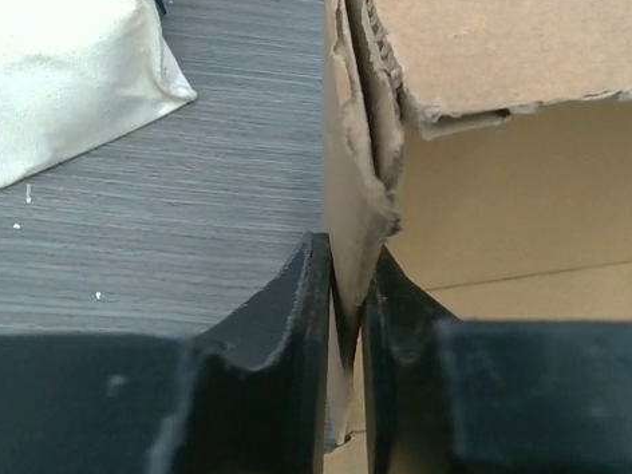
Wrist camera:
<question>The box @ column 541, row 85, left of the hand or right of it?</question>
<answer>Confirmed: right.</answer>
